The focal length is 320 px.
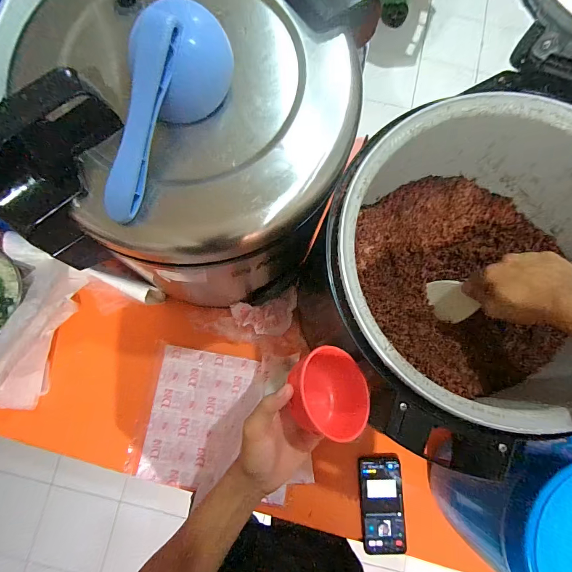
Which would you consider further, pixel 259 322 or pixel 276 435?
pixel 259 322

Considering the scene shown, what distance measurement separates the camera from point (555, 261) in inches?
15.77

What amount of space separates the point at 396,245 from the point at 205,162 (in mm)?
314

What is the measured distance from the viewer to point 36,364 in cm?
56.5

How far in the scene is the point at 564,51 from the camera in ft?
1.29

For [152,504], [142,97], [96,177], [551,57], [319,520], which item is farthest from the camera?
[152,504]

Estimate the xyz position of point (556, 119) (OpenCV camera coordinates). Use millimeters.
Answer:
(298, -182, 410)

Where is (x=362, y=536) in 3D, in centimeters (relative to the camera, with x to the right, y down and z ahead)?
(13.7, 45.9, 56.3)

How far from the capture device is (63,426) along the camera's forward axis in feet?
2.14

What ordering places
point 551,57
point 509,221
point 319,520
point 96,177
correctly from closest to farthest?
point 96,177
point 551,57
point 509,221
point 319,520

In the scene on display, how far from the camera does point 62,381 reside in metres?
0.62

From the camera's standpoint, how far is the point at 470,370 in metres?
0.45

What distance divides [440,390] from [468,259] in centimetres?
29.7

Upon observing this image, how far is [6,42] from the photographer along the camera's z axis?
385 millimetres

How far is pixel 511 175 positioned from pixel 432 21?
2.10 metres

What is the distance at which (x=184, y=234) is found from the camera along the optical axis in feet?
1.36

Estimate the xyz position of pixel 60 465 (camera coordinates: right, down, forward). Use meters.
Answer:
(-1.064, 0.848, 1.339)

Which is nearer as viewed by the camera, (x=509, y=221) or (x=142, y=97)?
(x=142, y=97)

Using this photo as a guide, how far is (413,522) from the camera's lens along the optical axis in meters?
1.48

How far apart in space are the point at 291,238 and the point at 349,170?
194 millimetres

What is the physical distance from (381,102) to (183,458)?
73.16 inches

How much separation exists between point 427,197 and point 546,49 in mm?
183
